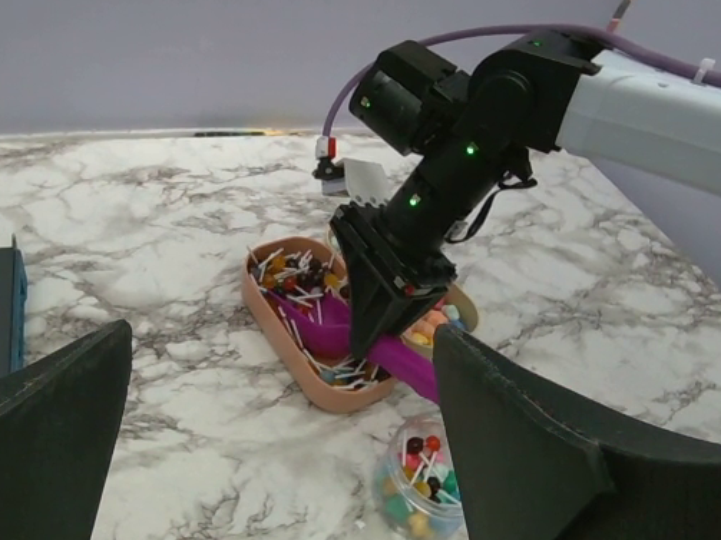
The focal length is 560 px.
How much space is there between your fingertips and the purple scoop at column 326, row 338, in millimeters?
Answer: I'd put it at 378 mm.
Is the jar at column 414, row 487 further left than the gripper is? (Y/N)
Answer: N.
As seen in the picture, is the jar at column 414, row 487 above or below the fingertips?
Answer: The jar at column 414, row 487 appears below the fingertips in the picture.
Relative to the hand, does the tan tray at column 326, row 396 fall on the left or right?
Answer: Going by the photo, right.
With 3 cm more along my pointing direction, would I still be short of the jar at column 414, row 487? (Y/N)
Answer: Y.
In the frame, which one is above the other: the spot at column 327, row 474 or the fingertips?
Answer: The fingertips appear above the spot at column 327, row 474 in the frame.
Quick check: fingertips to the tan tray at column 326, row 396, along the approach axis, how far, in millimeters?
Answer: 145 mm more.
